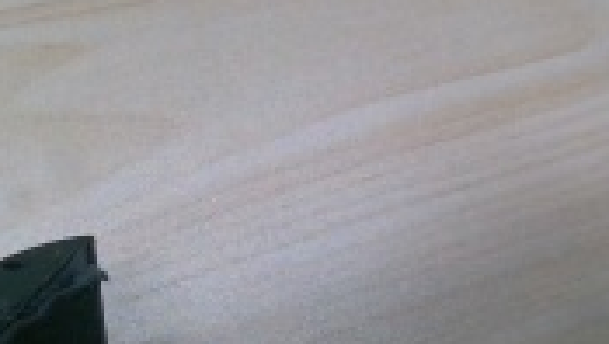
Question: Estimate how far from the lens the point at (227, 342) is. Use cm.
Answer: ~10.7 centimeters

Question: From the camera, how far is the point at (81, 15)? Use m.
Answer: ~0.144 meters

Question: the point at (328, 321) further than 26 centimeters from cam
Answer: no

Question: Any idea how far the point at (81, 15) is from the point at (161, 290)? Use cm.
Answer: ~5.9 centimeters

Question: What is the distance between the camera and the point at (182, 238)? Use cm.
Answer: ~11.6 centimeters

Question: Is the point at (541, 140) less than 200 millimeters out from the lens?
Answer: yes

